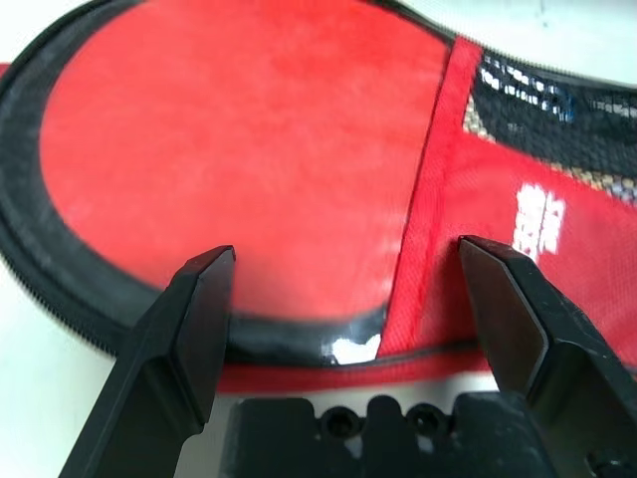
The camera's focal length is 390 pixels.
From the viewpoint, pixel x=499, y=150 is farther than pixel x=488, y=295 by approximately 0.05 metres.
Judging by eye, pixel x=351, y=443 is 0.06 metres from the camera.
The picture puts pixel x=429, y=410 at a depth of 0.06 metres.
